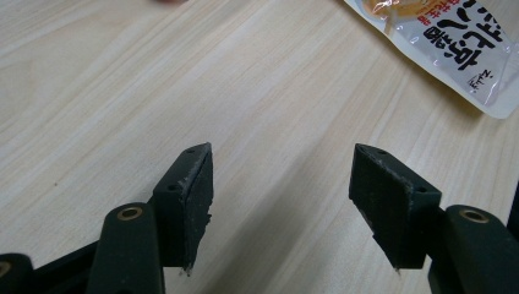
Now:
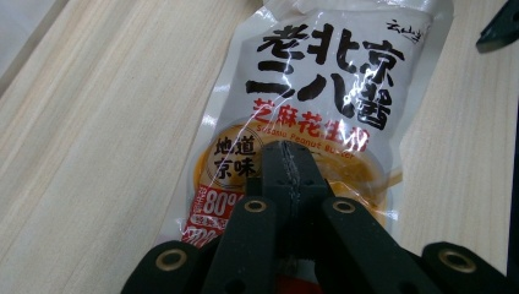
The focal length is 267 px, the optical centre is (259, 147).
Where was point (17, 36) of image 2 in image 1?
out of view
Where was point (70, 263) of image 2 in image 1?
[247, 65]
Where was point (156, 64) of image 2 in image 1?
out of view
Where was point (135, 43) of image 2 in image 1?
out of view
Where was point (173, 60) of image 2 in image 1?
out of view
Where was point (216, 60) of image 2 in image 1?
out of view
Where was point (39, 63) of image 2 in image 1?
out of view
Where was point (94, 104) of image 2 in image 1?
out of view
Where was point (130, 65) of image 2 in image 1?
out of view
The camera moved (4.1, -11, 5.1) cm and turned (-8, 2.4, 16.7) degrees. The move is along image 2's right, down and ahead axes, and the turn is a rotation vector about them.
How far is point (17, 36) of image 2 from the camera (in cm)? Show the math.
Match in image 1: out of view, so can't triangulate
Estimated depth: about 11.1 cm
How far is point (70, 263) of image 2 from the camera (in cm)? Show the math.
Match in image 1: (247, 65)
Lens distortion: small
Corrected for the turn = (247, 65) rotated by (8, -2.4, -16.7) degrees = (205, 31)
Parallax in y = 31 - 263 = -232 px
Pixels from centre = 31 - 147 = -116 px
Depth = (focal length * move down - pixels from centre * move ahead) / parallax = (267 * (-11) - (-116) * 5.1) / (-232) = (-2937 - (-591.6)) / (-232) = -2345.4 / (-232) = 10.1 cm
